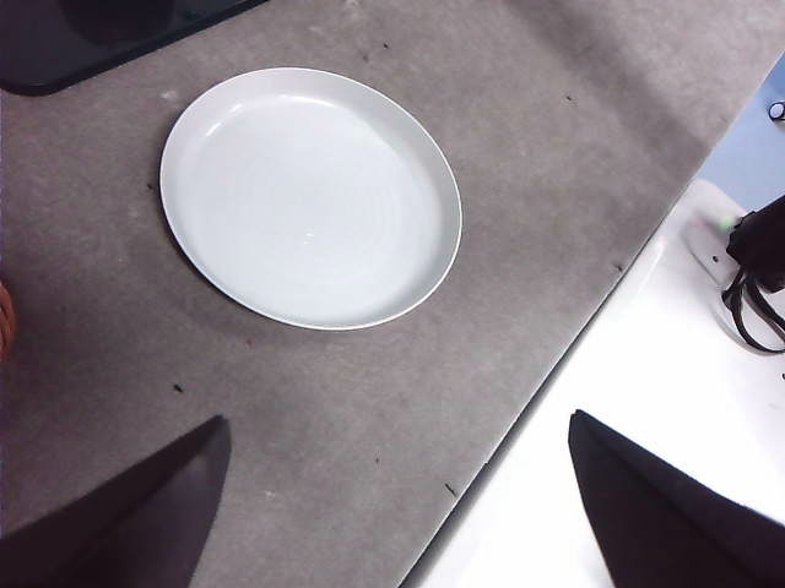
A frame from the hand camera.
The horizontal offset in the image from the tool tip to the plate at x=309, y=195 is 60 mm to the left.
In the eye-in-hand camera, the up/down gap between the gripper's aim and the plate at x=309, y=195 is 6 mm up.
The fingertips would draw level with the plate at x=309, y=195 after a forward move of 252 mm.
